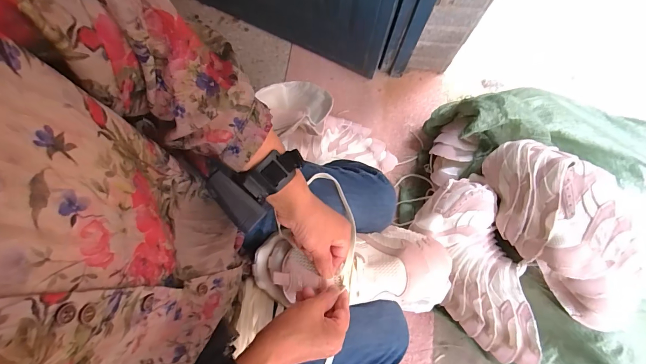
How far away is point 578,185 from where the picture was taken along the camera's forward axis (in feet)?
2.03

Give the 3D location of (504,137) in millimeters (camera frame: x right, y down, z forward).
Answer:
(428, -105, 775)

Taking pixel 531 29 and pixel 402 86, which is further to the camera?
pixel 531 29

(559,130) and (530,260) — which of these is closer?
(530,260)

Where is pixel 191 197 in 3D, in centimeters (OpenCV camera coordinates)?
(-15.2, 1.8, 37.9)

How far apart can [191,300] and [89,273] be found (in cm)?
14.4

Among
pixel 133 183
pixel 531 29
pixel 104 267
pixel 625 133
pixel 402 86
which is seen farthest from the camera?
pixel 531 29

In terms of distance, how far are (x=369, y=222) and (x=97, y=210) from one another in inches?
13.28

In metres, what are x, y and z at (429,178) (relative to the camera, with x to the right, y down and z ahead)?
(0.289, -0.009, 0.889)

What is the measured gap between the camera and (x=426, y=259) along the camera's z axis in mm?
437

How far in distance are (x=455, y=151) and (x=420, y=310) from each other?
406 mm

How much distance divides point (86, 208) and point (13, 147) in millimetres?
49

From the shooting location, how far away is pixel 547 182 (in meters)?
0.64

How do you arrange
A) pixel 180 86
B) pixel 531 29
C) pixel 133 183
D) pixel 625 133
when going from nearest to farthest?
pixel 133 183 → pixel 180 86 → pixel 625 133 → pixel 531 29

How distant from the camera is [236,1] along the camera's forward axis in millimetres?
934

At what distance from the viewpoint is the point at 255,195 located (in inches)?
13.84

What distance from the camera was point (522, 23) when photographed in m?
1.51

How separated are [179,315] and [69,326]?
0.441 ft

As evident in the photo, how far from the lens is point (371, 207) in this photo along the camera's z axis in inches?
18.40

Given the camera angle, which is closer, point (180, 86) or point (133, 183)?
point (133, 183)

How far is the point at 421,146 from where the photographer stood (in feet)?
3.17

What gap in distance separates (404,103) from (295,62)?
364 mm

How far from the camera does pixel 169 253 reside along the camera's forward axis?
0.29 meters
